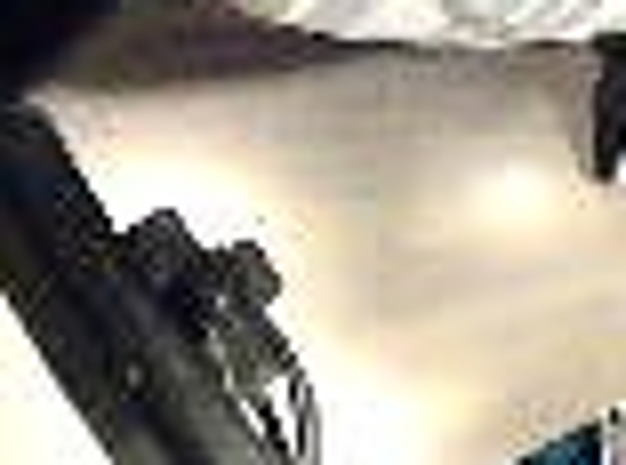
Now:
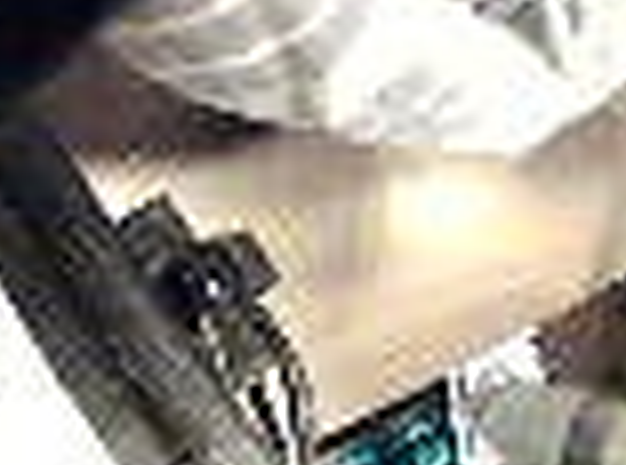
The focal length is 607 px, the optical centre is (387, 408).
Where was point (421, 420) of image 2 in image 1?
[564, 452]
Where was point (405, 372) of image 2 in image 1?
[580, 400]
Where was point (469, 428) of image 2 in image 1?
[614, 458]
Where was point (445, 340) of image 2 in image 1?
[624, 363]
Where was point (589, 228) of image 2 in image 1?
out of view
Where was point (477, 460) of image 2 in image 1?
out of view
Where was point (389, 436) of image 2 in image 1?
out of view
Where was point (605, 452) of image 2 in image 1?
out of view
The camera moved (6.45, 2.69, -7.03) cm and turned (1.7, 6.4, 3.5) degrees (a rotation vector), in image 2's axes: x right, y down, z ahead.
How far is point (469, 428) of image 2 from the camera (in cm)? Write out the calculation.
In image 1: (614, 458)
Lens distortion: too large to triangulate
Depth by eye ≈ 62.4 cm
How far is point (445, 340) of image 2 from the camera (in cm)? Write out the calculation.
In image 1: (624, 363)
Lens distortion: too large to triangulate
Depth by eye ≈ 46.6 cm
